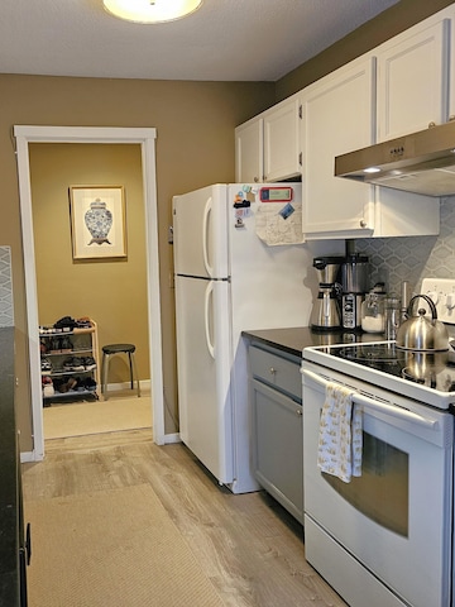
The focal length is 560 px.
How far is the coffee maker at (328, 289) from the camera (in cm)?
292.0
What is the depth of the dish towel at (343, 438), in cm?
195.0
